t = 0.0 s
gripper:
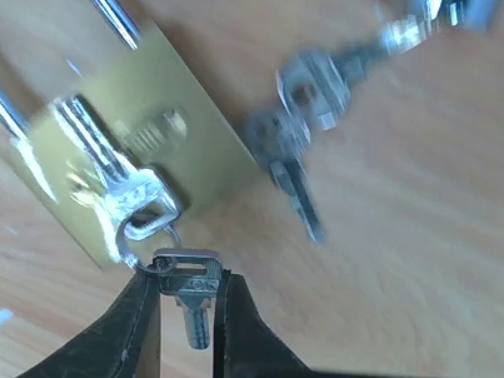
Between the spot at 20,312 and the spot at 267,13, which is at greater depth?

the spot at 20,312

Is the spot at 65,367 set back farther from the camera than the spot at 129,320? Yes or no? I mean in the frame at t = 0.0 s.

no

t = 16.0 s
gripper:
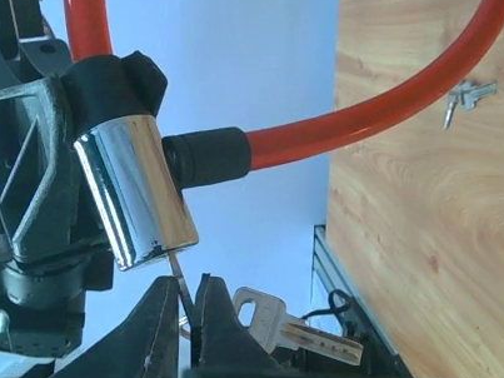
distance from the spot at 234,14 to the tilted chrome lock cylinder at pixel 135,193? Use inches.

25.7 inches

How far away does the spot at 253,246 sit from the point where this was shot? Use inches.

33.9 inches

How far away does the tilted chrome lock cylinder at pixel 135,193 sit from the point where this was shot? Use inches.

5.6 inches

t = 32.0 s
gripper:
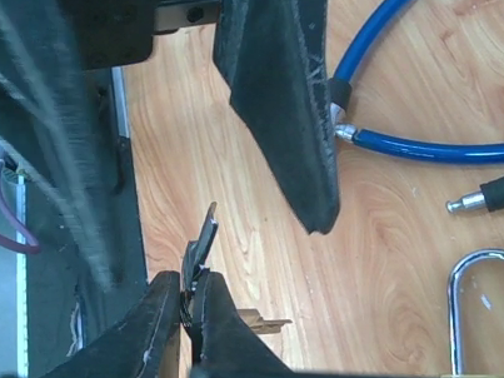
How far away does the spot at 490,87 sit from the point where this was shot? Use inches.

14.1 inches

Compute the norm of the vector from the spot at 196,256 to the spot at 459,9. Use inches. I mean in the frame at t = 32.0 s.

12.8 inches

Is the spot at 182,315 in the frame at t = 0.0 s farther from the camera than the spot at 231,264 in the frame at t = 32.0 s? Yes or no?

no

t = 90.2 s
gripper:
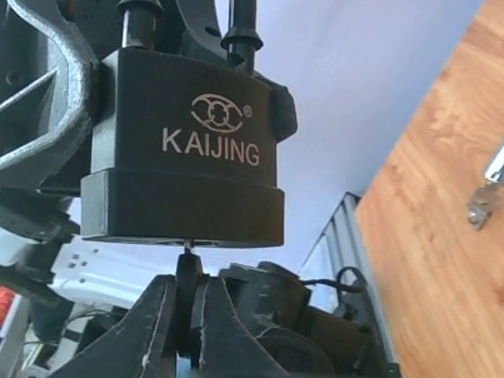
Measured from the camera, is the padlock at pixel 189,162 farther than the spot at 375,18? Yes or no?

no

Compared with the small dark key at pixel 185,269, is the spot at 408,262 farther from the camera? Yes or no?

yes

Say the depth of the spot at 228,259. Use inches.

32.7 inches

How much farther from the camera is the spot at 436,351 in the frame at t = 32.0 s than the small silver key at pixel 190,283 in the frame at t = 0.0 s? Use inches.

6.6 inches

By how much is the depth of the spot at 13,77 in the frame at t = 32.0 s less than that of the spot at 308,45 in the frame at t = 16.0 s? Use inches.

25.3 inches

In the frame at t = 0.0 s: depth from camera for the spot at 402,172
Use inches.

6.2 inches

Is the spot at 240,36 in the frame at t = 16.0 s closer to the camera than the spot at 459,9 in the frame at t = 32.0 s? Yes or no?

no

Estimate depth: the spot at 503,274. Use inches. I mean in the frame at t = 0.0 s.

6.6 inches

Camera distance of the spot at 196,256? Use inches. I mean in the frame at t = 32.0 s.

5.8 inches

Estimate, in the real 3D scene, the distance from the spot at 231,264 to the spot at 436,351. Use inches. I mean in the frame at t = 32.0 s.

5.6 inches

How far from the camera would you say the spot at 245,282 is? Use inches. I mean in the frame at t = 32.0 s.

14.5 inches

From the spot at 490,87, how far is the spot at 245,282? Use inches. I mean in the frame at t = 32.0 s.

7.9 inches

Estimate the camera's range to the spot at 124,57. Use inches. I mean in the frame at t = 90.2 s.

5.3 inches

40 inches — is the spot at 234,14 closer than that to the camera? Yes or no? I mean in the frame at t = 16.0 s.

yes

